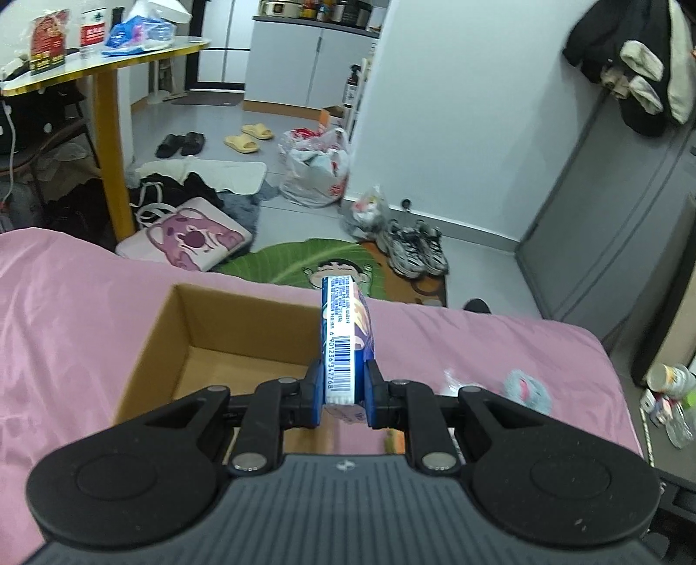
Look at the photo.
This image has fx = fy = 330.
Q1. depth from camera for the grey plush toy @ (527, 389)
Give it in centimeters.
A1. 30.5 centimeters.

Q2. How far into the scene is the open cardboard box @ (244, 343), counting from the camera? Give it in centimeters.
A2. 31.3 centimeters.

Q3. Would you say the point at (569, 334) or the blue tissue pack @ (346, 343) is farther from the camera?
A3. The point at (569, 334).

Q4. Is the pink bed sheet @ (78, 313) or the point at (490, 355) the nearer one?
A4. The pink bed sheet @ (78, 313).

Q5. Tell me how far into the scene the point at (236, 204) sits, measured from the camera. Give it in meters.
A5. 1.239 meters.

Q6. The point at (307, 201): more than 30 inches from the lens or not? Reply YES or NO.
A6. YES.

